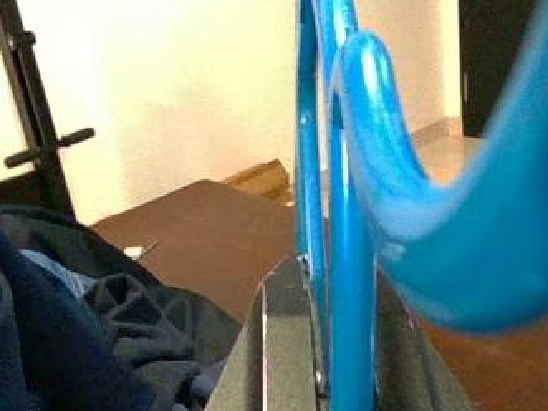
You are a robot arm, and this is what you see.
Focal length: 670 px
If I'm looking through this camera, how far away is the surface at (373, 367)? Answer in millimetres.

70 mm

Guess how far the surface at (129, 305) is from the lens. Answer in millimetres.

400 mm

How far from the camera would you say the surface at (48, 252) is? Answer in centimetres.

46.5 cm

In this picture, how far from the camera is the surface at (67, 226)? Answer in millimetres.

500 mm

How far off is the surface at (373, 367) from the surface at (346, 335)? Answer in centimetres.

0.5 cm

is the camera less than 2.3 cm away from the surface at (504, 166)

No

